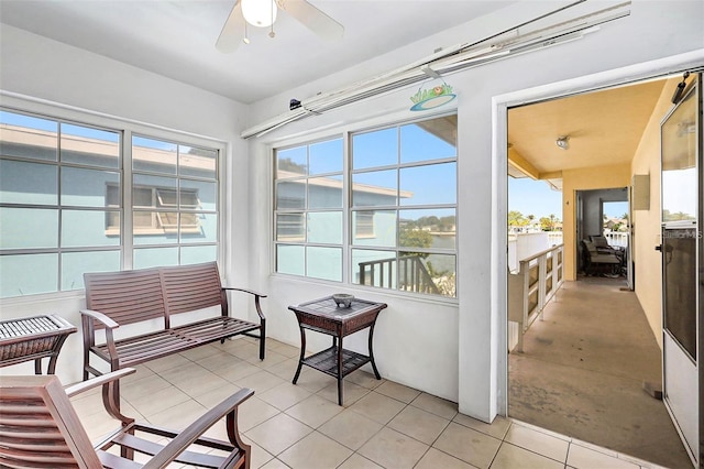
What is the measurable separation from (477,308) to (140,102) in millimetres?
3458

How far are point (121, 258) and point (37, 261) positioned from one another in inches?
22.5

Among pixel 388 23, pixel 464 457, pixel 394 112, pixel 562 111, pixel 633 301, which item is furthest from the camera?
pixel 633 301

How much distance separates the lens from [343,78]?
3.01 m

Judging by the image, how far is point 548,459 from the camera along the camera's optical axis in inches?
72.2

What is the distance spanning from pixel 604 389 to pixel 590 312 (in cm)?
255

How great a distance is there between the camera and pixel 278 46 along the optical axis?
104 inches

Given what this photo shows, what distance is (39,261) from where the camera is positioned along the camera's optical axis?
8.71ft

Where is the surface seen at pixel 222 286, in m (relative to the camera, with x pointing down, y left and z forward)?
(0.59, 1.46, 3.69)

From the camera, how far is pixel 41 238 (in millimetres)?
2674

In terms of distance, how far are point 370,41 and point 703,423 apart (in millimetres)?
3124

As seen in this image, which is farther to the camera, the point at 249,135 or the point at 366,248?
the point at 249,135

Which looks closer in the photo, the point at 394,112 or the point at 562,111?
the point at 394,112

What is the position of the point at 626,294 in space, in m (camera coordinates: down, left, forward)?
(1.02, -4.65, 5.53)

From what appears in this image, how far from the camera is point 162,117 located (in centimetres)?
323

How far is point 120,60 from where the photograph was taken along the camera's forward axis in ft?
9.52

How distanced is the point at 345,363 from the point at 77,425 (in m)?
1.98

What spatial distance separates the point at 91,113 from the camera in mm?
2857

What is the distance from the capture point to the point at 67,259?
9.18ft

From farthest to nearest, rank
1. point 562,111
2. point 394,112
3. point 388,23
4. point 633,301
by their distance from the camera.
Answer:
point 633,301 > point 562,111 > point 394,112 > point 388,23

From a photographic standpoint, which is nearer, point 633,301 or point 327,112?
point 327,112

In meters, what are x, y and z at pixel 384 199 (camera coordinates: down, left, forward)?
(-0.32, -0.30, 2.99)

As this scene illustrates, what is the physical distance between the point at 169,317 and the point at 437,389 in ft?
8.25
